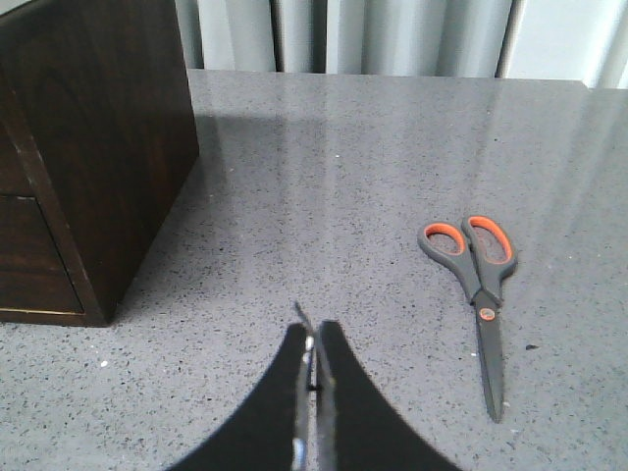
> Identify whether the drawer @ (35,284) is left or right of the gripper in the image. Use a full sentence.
In this image, the drawer @ (35,284) sits on the gripper's left.
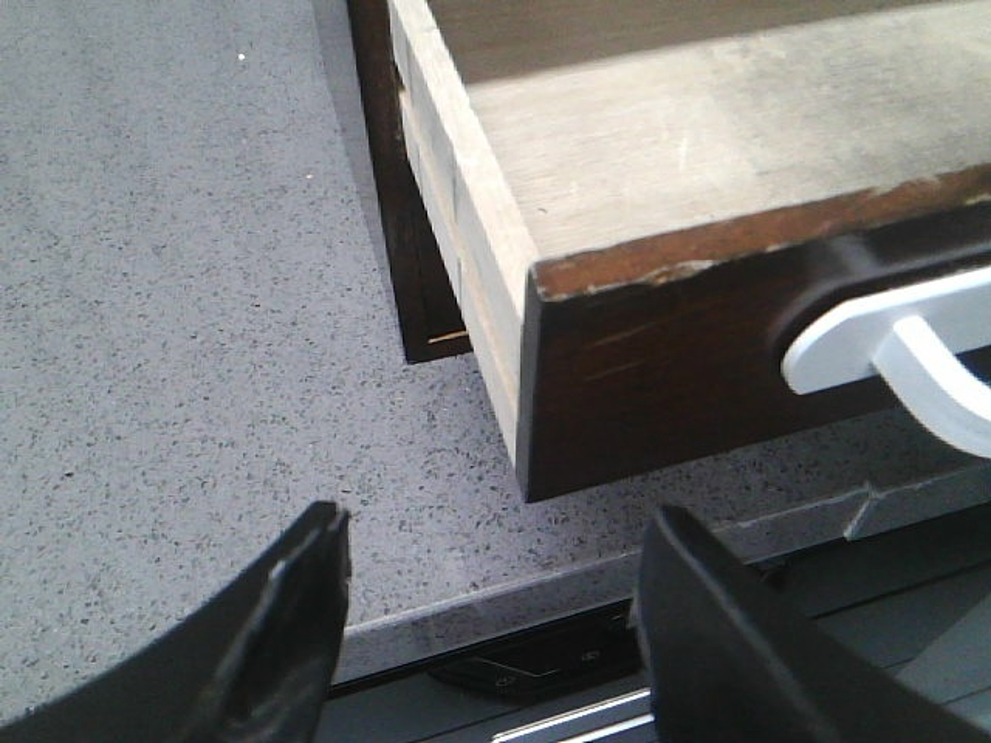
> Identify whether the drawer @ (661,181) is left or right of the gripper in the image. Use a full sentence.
In this image, the drawer @ (661,181) sits on the gripper's right.
